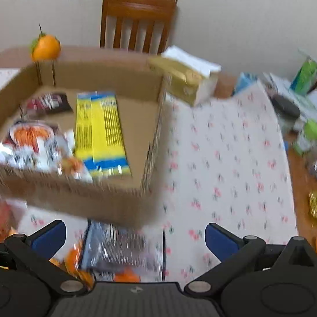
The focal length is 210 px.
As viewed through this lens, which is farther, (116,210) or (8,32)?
(8,32)

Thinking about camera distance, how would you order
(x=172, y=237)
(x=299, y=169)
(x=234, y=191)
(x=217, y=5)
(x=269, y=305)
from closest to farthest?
(x=269, y=305), (x=172, y=237), (x=234, y=191), (x=299, y=169), (x=217, y=5)

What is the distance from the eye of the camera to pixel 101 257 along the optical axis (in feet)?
0.650

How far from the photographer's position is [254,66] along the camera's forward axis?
1171 mm

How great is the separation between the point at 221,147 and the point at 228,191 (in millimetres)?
91

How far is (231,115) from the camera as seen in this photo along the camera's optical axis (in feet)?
1.462

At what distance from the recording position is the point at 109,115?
31.5cm

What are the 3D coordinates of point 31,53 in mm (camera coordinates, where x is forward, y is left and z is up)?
(423, 304, 267)

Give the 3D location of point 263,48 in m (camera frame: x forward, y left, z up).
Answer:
(1.070, -0.641, 0.665)

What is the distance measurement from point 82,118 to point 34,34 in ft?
4.246

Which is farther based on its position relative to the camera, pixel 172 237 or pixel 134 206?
pixel 172 237

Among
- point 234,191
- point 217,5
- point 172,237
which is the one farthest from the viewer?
point 217,5

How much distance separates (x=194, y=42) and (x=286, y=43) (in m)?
0.581

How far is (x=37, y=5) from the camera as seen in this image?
3.067 feet

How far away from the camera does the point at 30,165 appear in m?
0.238

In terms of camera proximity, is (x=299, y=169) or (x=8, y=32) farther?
(x=8, y=32)

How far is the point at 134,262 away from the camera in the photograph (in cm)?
20.7

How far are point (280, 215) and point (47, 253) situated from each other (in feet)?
1.062

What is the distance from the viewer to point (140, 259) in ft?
0.696

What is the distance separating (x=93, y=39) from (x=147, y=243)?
1.282 m

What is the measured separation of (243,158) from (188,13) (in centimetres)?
101.6

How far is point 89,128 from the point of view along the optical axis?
29.3cm

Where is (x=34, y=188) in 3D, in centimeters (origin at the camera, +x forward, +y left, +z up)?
(19.2, 12.5, -2.9)
